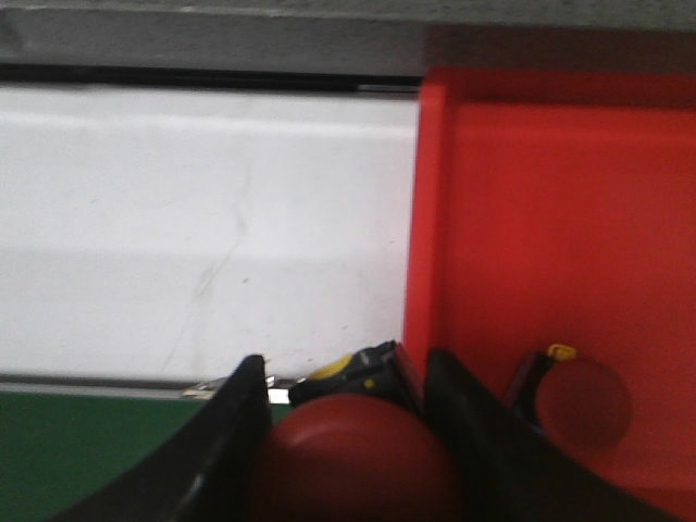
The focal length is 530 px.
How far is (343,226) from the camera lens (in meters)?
0.322

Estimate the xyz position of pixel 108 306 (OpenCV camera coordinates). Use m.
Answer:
(-0.140, 0.034, 0.319)

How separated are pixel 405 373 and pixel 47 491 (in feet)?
0.700

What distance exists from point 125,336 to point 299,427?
25.1 cm

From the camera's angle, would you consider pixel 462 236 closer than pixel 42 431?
No

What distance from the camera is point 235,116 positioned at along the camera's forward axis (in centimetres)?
33.9

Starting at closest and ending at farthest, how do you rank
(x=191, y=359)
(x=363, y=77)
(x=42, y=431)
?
(x=42, y=431) < (x=191, y=359) < (x=363, y=77)

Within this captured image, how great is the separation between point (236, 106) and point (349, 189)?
91mm

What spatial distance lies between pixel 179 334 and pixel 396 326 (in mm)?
126

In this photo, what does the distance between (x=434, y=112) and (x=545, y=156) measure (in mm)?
76

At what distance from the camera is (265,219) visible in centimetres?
32.6

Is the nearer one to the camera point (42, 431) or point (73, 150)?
point (42, 431)

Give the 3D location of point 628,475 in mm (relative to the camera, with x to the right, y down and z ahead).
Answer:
(150, 120, 286)

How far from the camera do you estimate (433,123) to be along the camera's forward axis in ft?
0.977

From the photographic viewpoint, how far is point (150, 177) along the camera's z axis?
33.5 centimetres

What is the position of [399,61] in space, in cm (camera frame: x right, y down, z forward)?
(2.8, -9.6, 27.7)

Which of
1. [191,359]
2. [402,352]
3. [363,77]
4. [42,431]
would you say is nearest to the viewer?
[402,352]

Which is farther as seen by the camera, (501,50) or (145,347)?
(145,347)

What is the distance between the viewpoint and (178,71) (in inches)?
13.65

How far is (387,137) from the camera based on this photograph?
33.1 cm

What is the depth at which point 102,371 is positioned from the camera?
312 mm

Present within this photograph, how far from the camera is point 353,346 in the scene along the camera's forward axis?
1.008 feet

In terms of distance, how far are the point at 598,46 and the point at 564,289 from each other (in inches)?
5.10
